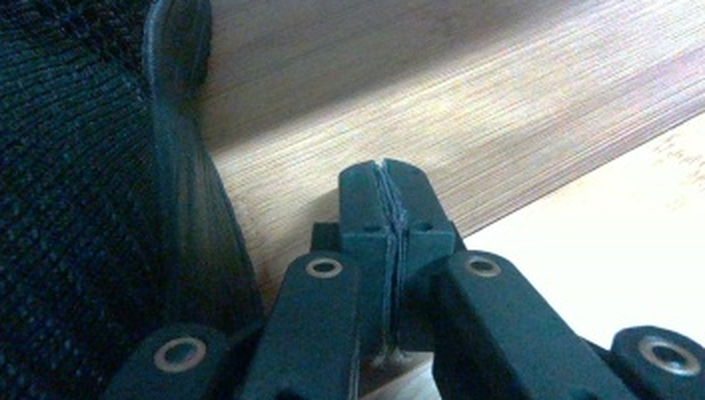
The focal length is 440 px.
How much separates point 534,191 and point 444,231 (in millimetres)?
57

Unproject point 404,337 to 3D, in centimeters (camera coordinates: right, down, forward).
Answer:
(1.0, 2.5, 8.2)

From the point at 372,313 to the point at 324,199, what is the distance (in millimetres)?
47

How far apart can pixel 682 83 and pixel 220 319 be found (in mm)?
149

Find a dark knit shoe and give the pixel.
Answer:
(24,165)

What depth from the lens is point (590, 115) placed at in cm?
13.1

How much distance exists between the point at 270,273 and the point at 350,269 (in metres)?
0.035

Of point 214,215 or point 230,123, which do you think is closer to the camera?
point 214,215

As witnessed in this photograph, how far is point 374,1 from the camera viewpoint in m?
0.164

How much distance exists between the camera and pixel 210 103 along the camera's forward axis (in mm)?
141

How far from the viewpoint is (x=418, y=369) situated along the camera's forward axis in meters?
0.094

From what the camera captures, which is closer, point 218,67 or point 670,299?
point 670,299

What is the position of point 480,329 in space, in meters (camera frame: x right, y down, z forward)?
(0.017, 0.017, 0.058)

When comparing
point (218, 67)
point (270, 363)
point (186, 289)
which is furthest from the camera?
point (218, 67)

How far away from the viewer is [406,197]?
8.3 cm

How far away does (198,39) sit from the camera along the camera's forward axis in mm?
147

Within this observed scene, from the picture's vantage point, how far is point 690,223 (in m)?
0.114

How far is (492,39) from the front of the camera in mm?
150
